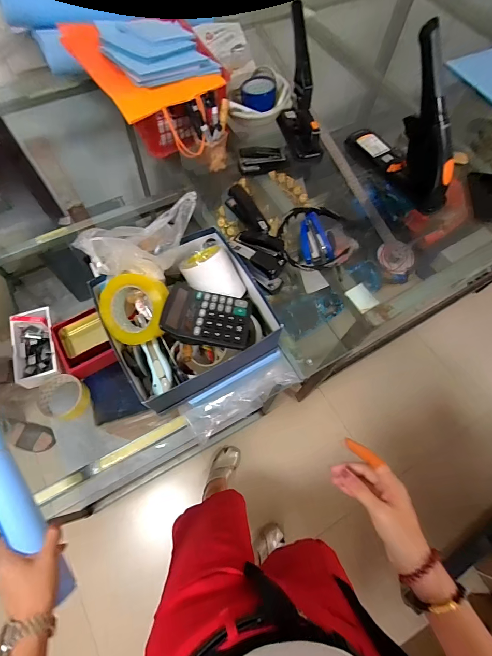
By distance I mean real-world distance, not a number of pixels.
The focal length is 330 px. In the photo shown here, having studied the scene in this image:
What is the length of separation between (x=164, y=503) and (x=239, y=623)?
109.5cm

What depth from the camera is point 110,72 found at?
30.54 inches

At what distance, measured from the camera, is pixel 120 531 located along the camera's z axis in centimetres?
129.3

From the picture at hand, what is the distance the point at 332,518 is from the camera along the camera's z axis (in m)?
1.212

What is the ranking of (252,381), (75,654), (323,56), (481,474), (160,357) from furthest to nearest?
1. (323,56)
2. (481,474)
3. (75,654)
4. (252,381)
5. (160,357)

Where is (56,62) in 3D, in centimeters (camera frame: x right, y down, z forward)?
(-53.3, -74.6, 91.5)

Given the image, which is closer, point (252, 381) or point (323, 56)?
point (252, 381)

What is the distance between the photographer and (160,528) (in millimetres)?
1350

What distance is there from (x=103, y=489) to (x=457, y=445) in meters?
1.639

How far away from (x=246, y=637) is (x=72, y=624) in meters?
1.213

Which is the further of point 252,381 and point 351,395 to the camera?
point 351,395

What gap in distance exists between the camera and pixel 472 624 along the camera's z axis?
0.345 meters

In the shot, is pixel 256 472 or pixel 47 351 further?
pixel 256 472

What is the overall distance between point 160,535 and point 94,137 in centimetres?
172.9

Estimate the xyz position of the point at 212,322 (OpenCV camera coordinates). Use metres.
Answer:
(-0.057, -0.010, 0.549)

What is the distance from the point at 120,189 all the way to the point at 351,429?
75.15 inches

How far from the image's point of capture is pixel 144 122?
0.796 meters

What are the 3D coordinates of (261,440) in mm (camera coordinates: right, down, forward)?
(74, 545, 1573)

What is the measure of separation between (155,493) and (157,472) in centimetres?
8.5

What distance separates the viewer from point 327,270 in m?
0.765

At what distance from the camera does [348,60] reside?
1.869 metres

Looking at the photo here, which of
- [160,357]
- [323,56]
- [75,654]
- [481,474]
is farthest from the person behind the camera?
[323,56]

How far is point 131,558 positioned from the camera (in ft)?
4.246
